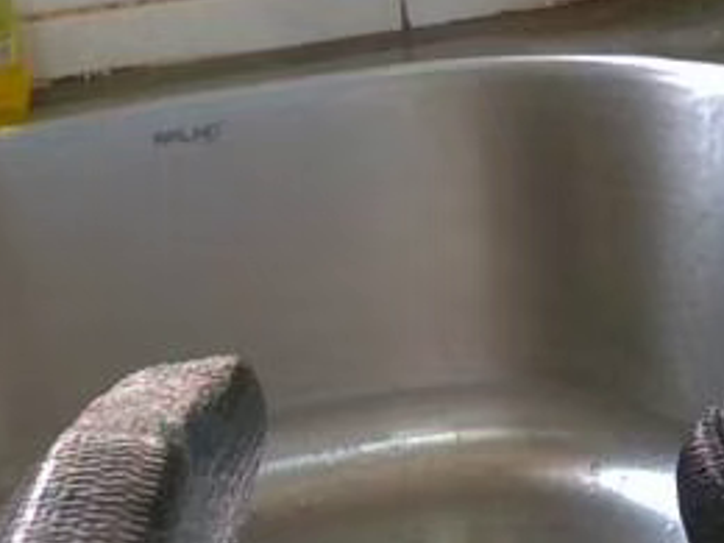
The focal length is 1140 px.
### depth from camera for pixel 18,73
Looks like 47.7 centimeters.

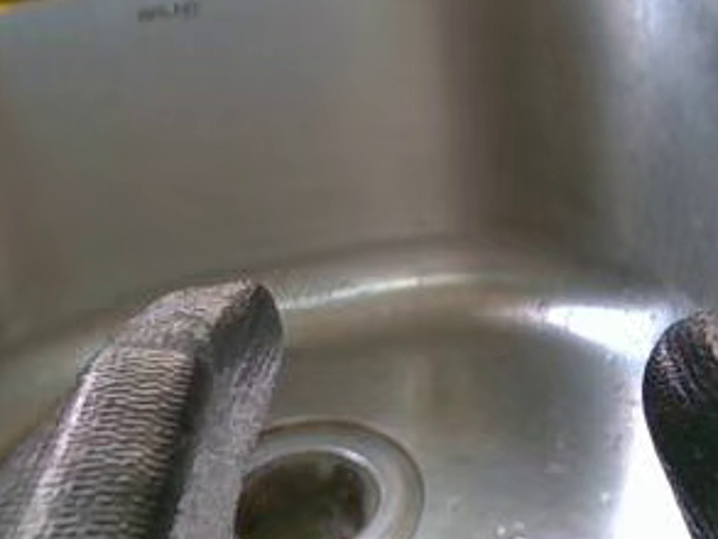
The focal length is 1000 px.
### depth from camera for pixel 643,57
Looks like 43.1 centimeters.

